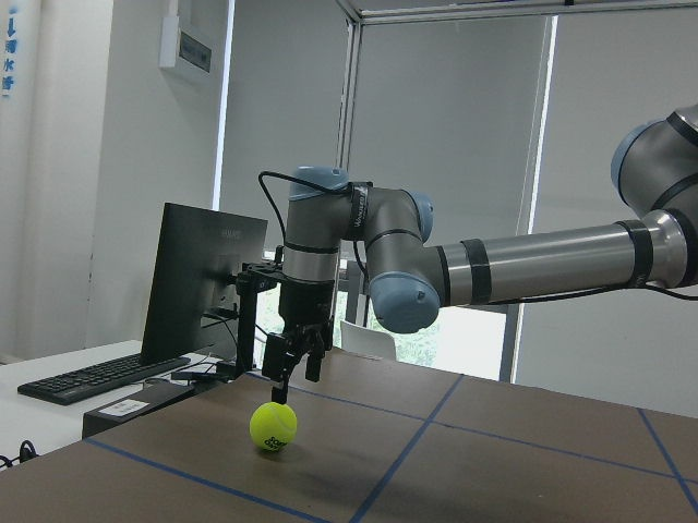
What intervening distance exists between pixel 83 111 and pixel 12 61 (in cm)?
35.9

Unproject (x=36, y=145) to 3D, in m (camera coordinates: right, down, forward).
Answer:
(-1.369, -0.519, 2.210)

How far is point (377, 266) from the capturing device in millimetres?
576

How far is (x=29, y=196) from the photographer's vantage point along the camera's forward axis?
7.328 ft

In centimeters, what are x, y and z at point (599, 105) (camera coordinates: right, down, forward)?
(109.6, -69.6, 221.5)

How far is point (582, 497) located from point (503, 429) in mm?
231

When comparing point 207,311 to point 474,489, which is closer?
point 474,489

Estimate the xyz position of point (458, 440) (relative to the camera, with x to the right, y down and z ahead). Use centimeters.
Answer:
(18.3, 29.6, 84.5)

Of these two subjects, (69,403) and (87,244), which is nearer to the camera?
(69,403)

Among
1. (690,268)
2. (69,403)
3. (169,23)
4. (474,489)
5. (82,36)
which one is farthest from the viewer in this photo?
(169,23)

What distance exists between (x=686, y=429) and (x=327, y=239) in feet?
2.94

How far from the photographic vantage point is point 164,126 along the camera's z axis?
2483 millimetres

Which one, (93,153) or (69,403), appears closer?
(69,403)

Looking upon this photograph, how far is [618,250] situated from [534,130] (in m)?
1.99

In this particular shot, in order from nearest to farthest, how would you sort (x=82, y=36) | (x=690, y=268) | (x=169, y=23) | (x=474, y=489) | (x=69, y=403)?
(x=690, y=268) < (x=474, y=489) < (x=69, y=403) < (x=82, y=36) < (x=169, y=23)

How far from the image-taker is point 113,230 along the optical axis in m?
2.26

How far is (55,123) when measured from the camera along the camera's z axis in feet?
7.17

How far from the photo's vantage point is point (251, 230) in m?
1.34

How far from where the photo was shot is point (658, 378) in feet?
6.96

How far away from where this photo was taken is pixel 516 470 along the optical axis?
29.64 inches

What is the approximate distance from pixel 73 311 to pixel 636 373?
7.979ft

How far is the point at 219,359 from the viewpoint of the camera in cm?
150.7

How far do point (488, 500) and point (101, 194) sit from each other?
206.3 cm
